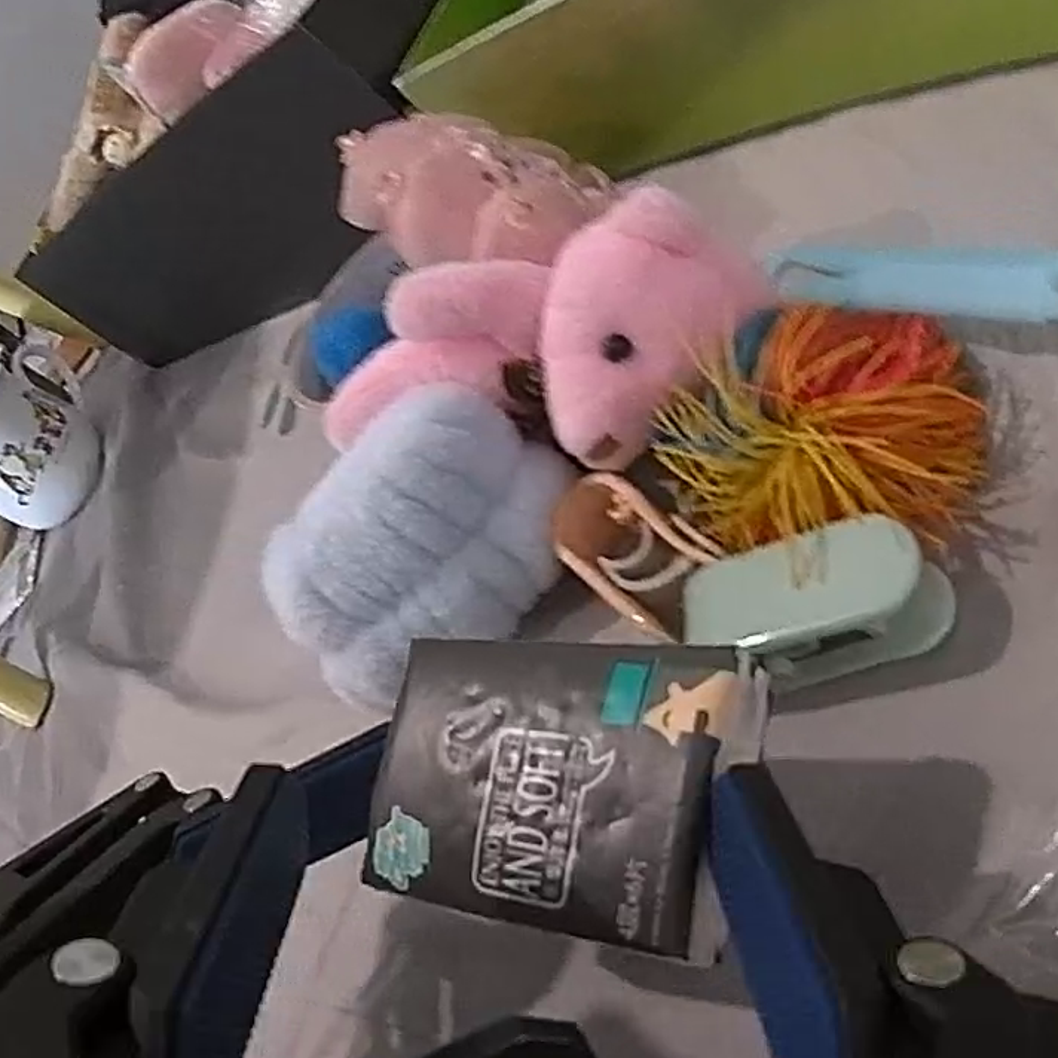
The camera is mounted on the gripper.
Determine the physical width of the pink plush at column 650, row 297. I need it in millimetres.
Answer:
roughly 52 millimetres
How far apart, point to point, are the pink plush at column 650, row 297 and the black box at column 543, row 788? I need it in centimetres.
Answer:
Estimated: 10.6 centimetres.
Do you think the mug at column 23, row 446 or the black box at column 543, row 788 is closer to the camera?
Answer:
The closer one is the black box.
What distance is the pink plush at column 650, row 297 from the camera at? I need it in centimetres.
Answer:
That's 18.3 centimetres.
